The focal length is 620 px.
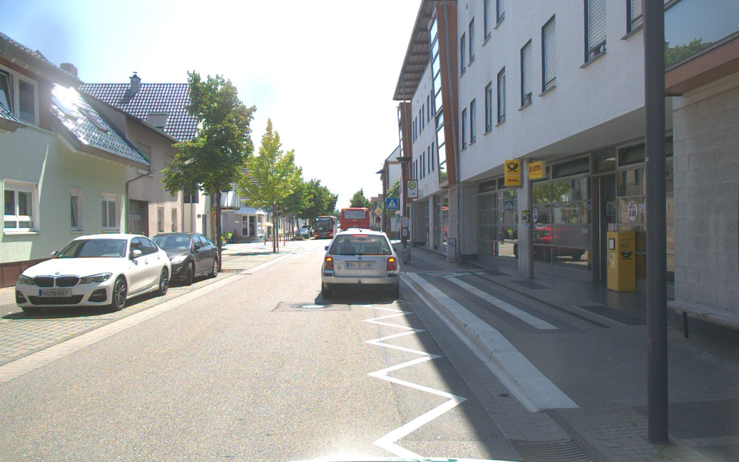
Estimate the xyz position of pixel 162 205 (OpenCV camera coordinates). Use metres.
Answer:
(-10.93, -1.09, 31.92)

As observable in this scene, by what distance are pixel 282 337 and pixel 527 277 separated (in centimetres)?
923

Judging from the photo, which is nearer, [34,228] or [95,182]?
[34,228]

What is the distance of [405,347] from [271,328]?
2.43 metres

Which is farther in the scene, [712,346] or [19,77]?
[19,77]

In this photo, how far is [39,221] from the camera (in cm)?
1870

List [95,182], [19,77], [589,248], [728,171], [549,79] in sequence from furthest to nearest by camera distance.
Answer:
[95,182] → [19,77] → [589,248] → [549,79] → [728,171]

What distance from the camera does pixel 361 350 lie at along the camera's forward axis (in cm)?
785

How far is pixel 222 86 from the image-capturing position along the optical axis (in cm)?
2391

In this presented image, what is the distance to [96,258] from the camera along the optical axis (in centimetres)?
1256

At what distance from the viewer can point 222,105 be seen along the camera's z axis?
23420 millimetres

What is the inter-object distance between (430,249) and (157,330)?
27312 mm

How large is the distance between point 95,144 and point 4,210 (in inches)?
192

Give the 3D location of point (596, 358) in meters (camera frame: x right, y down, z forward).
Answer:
(2.42, 1.37, 6.82)

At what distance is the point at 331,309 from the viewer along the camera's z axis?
38.8ft

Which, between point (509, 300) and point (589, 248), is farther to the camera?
point (589, 248)

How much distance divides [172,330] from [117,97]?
36.1 meters

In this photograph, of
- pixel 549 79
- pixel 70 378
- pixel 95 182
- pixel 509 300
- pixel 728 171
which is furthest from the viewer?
pixel 95 182

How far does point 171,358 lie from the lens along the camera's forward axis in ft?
24.3

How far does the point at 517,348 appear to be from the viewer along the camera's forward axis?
732 centimetres

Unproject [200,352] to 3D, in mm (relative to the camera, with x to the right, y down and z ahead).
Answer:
(-2210, 1500, 7834)

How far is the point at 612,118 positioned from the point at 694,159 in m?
2.69

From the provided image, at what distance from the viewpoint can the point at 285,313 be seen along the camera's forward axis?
11144 millimetres
